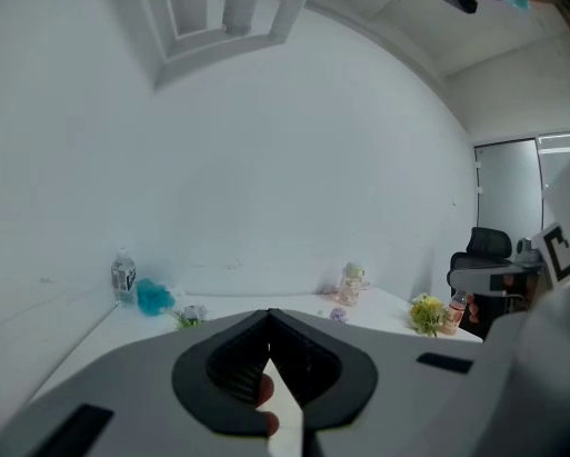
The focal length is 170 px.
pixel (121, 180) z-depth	38 centimetres
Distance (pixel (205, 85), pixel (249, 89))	19 centimetres
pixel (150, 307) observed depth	40 centimetres
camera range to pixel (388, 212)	89 centimetres
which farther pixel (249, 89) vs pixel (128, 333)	Pixel (249, 89)
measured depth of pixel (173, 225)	54 centimetres
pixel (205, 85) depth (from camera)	51 centimetres
